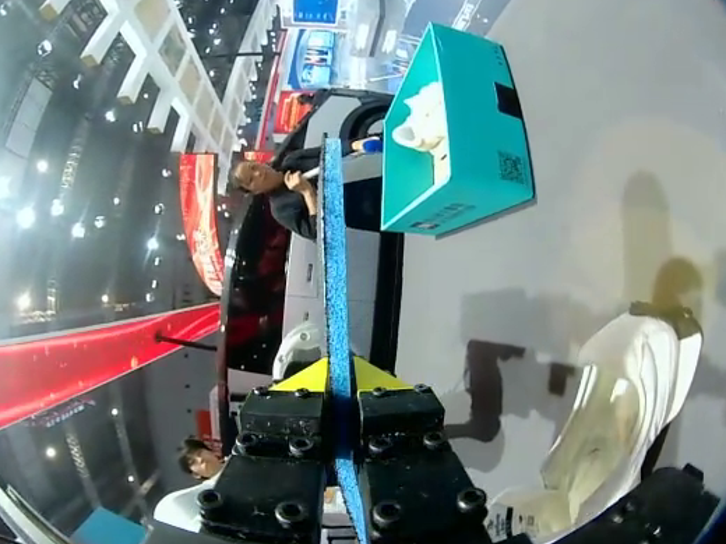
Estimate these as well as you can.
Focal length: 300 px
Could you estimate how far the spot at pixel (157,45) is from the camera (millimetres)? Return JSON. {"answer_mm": 3695}
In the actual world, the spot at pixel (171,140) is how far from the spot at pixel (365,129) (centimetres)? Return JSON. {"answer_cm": 554.5}
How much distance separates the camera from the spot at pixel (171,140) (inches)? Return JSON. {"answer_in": 211.5}
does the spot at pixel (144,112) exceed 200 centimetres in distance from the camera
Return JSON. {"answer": true}
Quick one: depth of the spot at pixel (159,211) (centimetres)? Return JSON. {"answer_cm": 555.4}
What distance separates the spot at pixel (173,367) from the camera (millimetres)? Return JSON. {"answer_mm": 5450}
